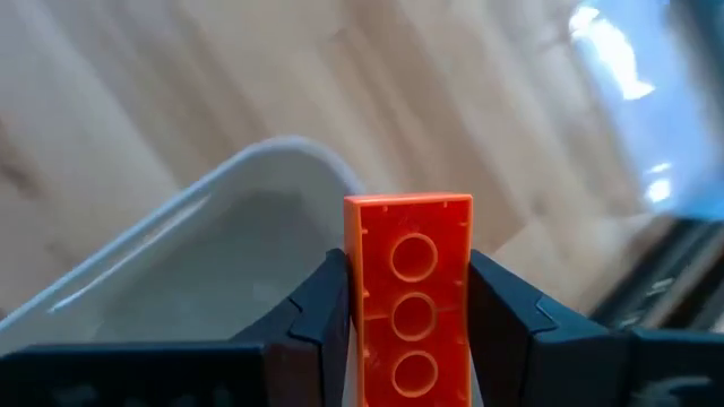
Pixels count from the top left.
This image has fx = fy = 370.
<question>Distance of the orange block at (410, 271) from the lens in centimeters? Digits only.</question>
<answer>9.1</answer>
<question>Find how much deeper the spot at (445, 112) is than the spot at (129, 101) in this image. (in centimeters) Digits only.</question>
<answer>5.9</answer>
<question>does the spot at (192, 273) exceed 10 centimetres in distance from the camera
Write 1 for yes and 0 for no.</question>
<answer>1</answer>
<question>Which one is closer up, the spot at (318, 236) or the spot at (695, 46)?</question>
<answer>spot at (318, 236)</answer>
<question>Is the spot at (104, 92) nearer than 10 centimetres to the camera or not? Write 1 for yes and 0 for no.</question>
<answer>0</answer>
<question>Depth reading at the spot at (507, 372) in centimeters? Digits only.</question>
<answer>6.5</answer>
